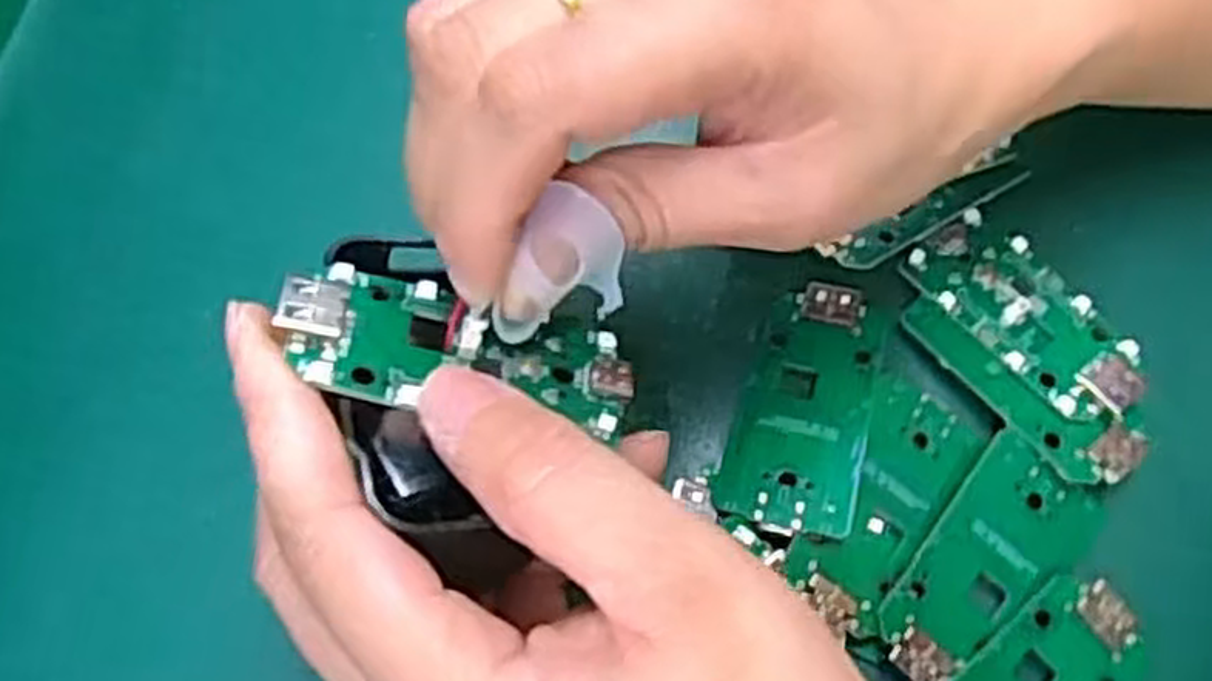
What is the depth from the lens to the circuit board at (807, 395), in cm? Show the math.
Opposite edges: (821, 282), (775, 533)
Real size across the view: about 6.1 cm
Size in pixels = sqrt((821 - 775)^2 + (533 - 282)^2) = 255 px
Focal length: about 1180 px
Depth = focal length * real size / size in pixels = 1180 * 6.1 / 255 = 28.2 cm
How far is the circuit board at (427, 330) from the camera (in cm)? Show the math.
Opposite edges: (273, 314), (631, 371)
Real size across the view: about 6.6 cm
Size in pixels = sqrt((631 - 273)^2 + (371 - 314)^2) = 363 px
Depth = focal length * real size / size in pixels = 1180 * 6.6 / 363 = 21.5 cm
